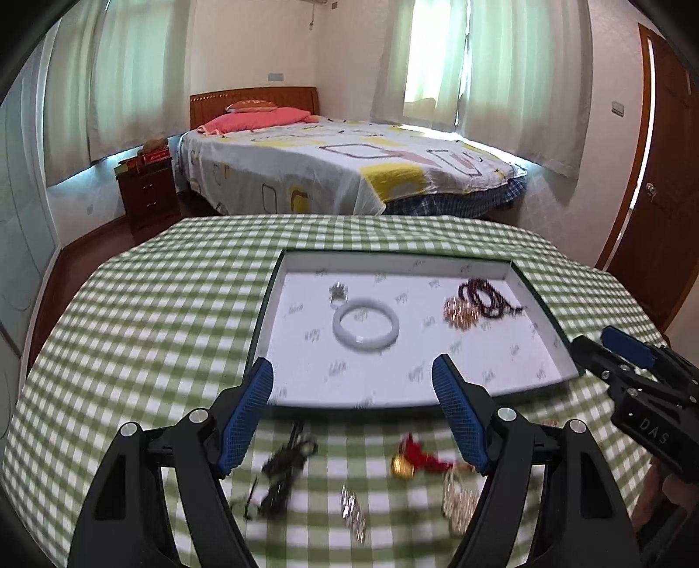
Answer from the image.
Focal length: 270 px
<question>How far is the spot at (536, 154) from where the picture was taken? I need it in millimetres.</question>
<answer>1215 mm</answer>
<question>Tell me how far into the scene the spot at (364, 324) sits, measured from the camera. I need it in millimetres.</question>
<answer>286 mm</answer>
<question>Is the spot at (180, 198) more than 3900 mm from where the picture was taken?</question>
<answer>Nope</answer>
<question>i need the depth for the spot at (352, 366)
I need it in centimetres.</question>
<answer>24.3 cm</answer>
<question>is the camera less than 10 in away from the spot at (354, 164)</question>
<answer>Nope</answer>
